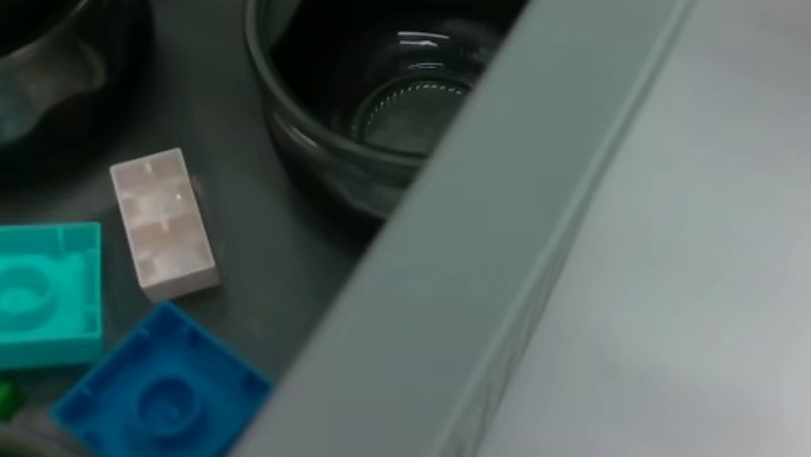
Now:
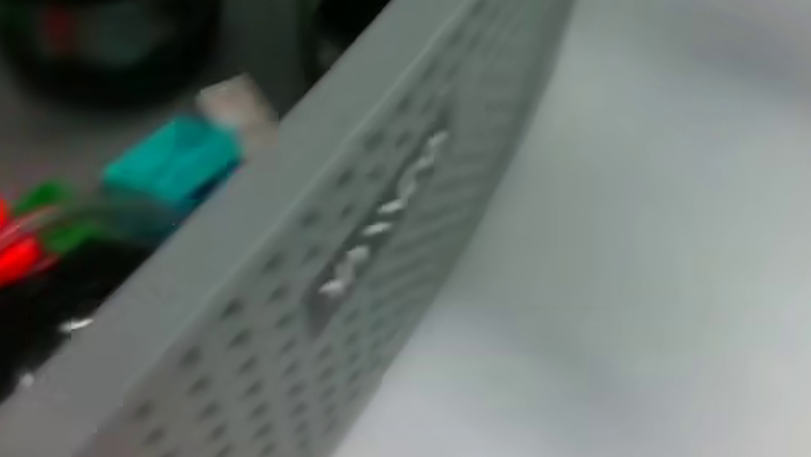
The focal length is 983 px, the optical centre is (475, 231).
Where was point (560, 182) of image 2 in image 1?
[638, 274]
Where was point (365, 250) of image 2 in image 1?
out of view
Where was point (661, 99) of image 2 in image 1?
[777, 135]
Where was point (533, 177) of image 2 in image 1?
[598, 269]
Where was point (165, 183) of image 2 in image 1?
[58, 335]
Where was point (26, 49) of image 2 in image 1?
out of view
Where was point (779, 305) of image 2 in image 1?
out of view
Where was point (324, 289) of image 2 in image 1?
out of view
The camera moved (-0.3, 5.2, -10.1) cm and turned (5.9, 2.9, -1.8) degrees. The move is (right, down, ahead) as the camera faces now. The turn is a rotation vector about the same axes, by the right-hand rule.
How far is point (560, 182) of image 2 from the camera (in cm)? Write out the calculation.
Same point in image 1: (638, 274)
Lens distortion: small
With the camera's turn undone = (638, 274) rotated by (-5.9, -2.9, 1.8) degrees = (586, 380)
Shift in y = 380 − 182 = 198 px
Pixels from centre = 380 − 231 = 149 px
Depth = (focal length × move down − pixels from centre × move ahead) / shift = (983 × 5.2 − 149 × (-10.1)) / 198 = (5111.6 − (-1504.9)) / 198 = 6616.5 / 198 = 33.4 cm
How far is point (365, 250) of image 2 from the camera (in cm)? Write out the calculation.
Same point in image 1: out of view, so can't triangulate
Depth by eye ≈ 19.8 cm
